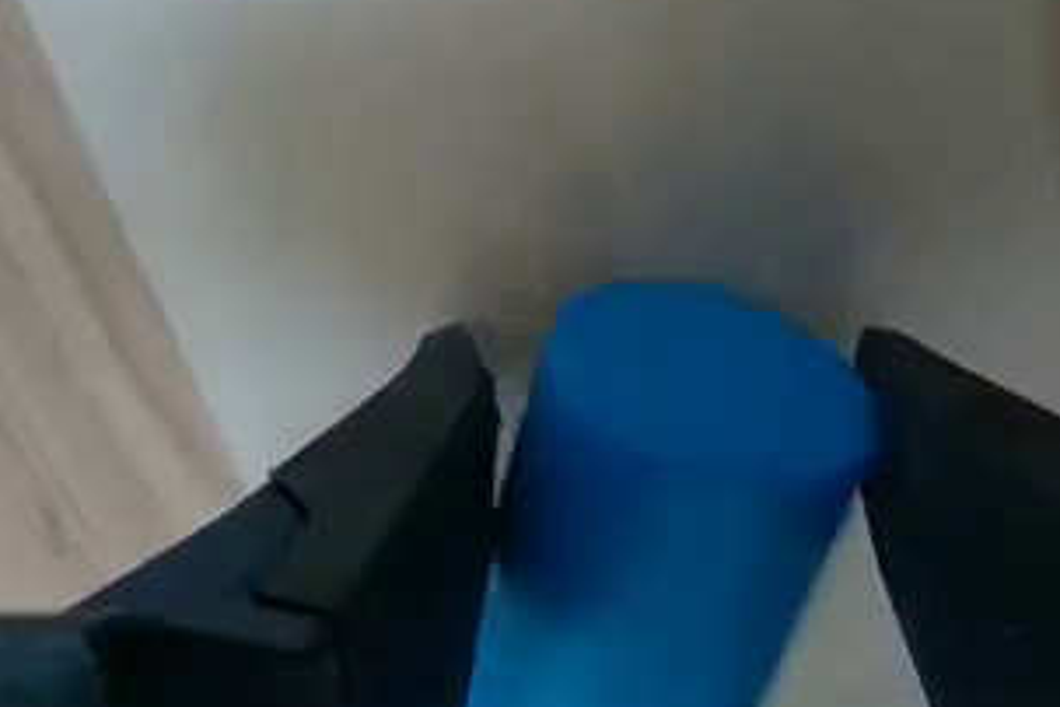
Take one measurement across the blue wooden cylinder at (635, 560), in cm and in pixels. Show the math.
True span ≈ 2.6 cm
Opposite edges: (502, 530), (805, 600)
Span in the image = √((805 - 502)² + (600 - 530)²) = 311 px
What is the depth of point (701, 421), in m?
0.088
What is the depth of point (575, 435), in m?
0.088
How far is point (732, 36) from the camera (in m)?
0.101
